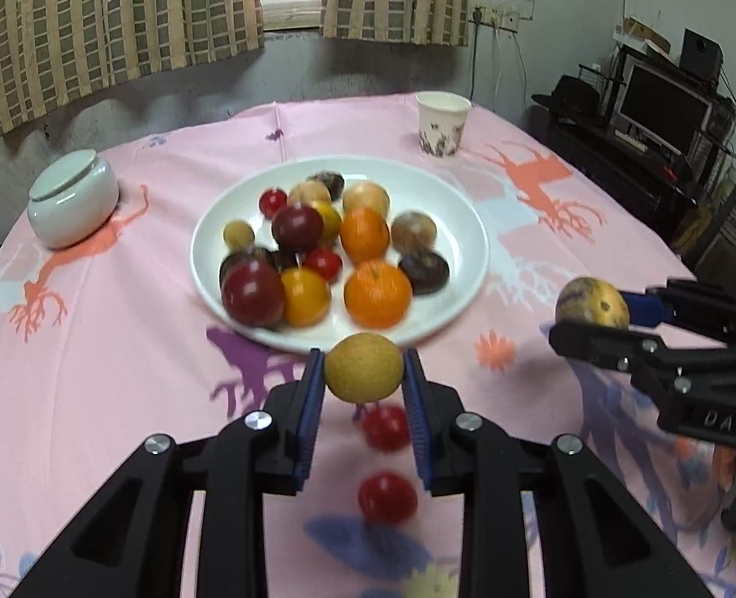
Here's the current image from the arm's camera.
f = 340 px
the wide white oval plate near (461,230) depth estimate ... 0.30 metres
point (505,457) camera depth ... 0.07 metres
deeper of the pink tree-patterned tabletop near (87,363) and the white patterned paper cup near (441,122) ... The white patterned paper cup
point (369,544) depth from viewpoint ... 0.15 metres
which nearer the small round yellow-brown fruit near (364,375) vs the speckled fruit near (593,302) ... The small round yellow-brown fruit
